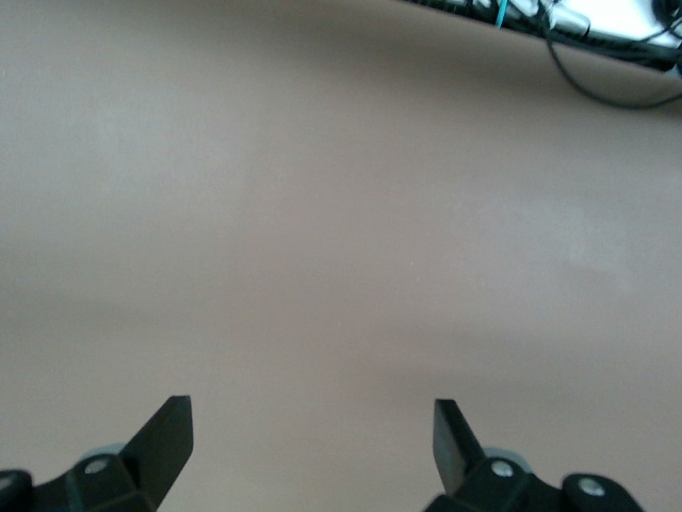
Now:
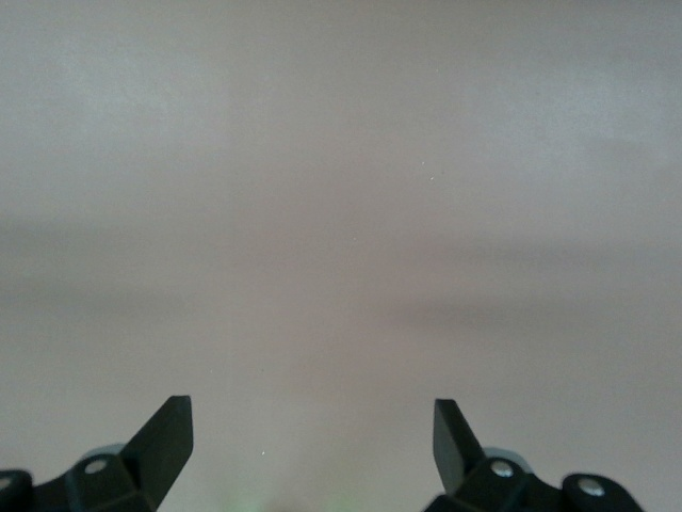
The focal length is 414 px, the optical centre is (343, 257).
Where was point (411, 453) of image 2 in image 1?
out of view
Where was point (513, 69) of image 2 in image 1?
[499, 193]
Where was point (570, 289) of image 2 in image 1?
[537, 399]
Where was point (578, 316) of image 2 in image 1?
[542, 426]
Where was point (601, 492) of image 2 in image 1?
on the gripper
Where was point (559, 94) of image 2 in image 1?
[538, 220]
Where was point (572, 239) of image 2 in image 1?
[542, 351]
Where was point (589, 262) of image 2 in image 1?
[556, 376]
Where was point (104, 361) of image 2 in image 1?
[68, 413]
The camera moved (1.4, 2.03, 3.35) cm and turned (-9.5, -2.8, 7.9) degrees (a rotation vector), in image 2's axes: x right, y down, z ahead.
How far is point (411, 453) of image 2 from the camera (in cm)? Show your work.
Match in image 1: out of view, so can't triangulate
Depth ≈ 63.6 cm
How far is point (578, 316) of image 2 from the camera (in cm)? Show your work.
Match in image 1: (542, 426)
Lens distortion: small
Corrected for the turn = (542, 426) rotated by (9.5, 2.8, -7.9) degrees = (574, 325)
Disparity in y = 325 - 316 = 9 px, too small to triangulate
Depth ≈ 58.8 cm
